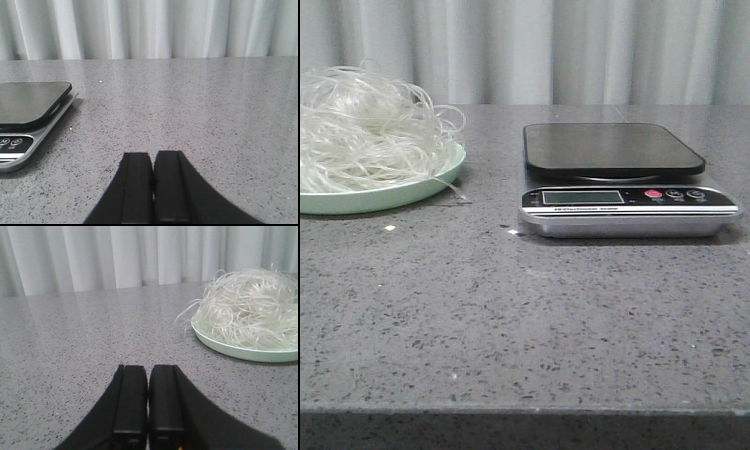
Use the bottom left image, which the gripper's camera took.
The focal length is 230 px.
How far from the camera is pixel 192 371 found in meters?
0.269

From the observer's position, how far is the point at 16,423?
0.709 ft

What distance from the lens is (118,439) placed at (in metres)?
0.071

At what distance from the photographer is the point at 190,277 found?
723 mm

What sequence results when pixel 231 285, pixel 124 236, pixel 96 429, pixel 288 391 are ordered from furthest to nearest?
pixel 124 236
pixel 231 285
pixel 288 391
pixel 96 429

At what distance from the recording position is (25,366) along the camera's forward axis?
0.314 metres

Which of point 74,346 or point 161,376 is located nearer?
point 161,376

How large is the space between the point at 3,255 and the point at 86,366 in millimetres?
567

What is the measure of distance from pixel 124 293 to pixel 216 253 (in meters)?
0.297

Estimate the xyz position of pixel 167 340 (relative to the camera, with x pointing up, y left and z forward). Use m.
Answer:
(-0.020, -0.028, 0.346)

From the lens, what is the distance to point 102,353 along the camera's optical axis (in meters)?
0.328

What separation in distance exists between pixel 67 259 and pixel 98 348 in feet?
1.524

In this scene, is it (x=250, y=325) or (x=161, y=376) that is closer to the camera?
(x=161, y=376)

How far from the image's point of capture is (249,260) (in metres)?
0.677

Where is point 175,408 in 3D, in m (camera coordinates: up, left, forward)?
(-0.030, -0.010, 0.084)

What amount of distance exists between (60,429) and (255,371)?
211 mm

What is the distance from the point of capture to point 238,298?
314 mm

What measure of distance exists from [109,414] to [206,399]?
34mm

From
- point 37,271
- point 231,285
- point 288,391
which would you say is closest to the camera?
point 288,391

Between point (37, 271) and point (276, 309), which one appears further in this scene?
point (37, 271)

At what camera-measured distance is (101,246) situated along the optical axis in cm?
69.3

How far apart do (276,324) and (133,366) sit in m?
0.247

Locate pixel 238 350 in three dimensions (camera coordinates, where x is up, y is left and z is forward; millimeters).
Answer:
(-27, -107, 273)
